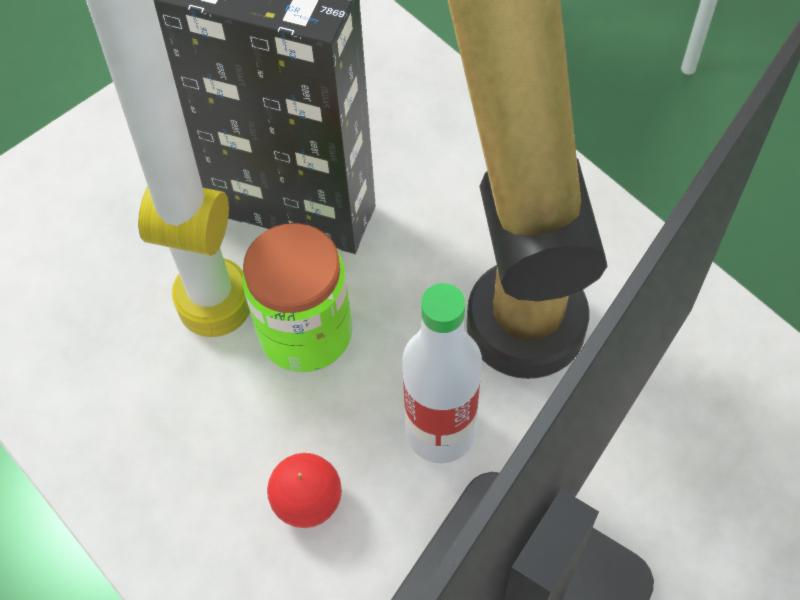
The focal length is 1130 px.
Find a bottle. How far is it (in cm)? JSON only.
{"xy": [441, 379], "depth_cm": 82.1}
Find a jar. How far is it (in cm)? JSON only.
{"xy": [298, 297], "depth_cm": 89.4}
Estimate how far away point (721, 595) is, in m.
0.896
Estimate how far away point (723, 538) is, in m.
0.918
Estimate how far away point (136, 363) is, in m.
1.007
